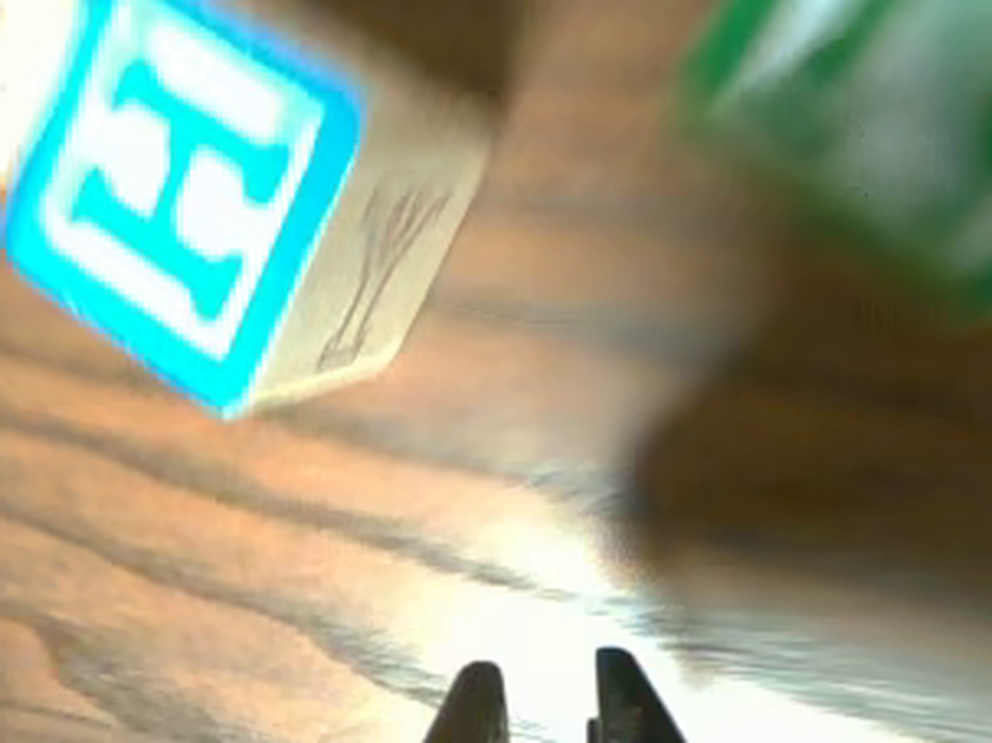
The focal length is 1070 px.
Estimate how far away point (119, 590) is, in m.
0.140
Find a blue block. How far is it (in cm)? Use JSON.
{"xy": [191, 155], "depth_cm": 9.1}
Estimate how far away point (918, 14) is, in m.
0.070
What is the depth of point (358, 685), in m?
0.129
